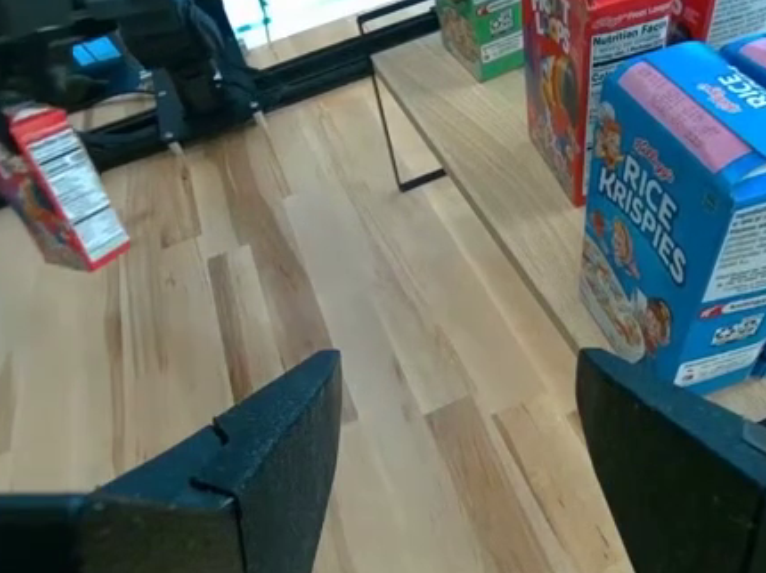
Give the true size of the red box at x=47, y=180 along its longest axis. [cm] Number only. 12.3
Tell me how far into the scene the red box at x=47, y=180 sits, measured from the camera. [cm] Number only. 41.6
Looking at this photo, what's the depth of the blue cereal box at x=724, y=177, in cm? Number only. 15.5
